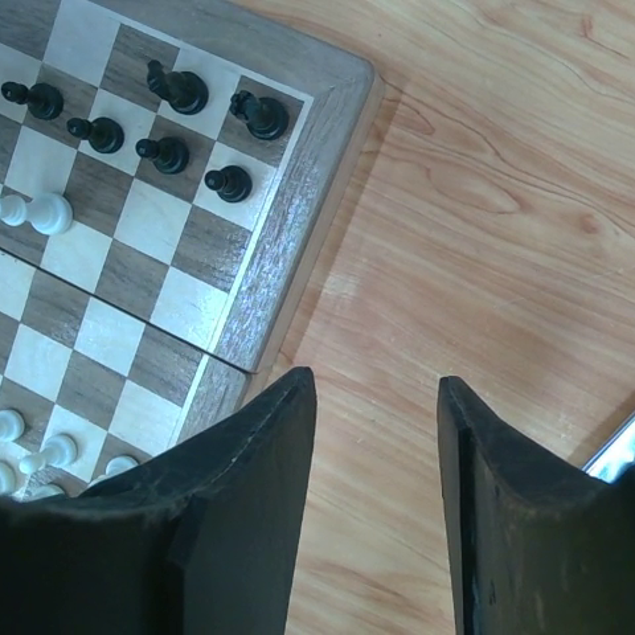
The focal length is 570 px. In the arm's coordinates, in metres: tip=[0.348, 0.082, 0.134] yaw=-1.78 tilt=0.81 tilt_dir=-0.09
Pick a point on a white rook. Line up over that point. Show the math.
White rook: at (45, 212)
Going straight down, the gripper lands at: (420, 332)
Error right in the image ≈ -0.166 m
Error up in the image ≈ 0.058 m
Image right, in the arm's axes = (cos(yaw), sin(yaw)) = (cos(-1.78), sin(-1.78)) = (-0.208, -0.978)
Image up, in the arm's axes = (-sin(yaw), cos(yaw)) = (0.978, -0.208)
Move = error right * image right + error up * image up = -0.166 * (-0.208, -0.978) + 0.058 * (0.978, -0.208) = (0.091, 0.150) m
Target = tip + move = (0.348, 0.082) + (0.091, 0.150) = (0.439, 0.232) m
Length of the move = sqrt(0.091^2 + 0.150^2) = 0.175 m
Lined up to begin with (within 0.02 m)? 0.175 >= 0.02, so no
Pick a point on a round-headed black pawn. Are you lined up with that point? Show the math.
Round-headed black pawn: at (166, 151)
Going straight down, the gripper lands at: (420, 332)
Error right in the image ≈ -0.105 m
Error up in the image ≈ 0.081 m
Image right, in the arm's axes = (cos(yaw), sin(yaw)) = (cos(-1.78), sin(-1.78)) = (-0.208, -0.978)
Image up, in the arm's axes = (-sin(yaw), cos(yaw)) = (0.978, -0.208)
Move = error right * image right + error up * image up = -0.105 * (-0.208, -0.978) + 0.081 * (0.978, -0.208) = (0.101, 0.086) m
Target = tip + move = (0.348, 0.082) + (0.101, 0.086) = (0.449, 0.168) m
Length of the move = sqrt(0.101^2 + 0.086^2) = 0.133 m
Lined up (within 0.02 m)? 0.133 >= 0.02, so no
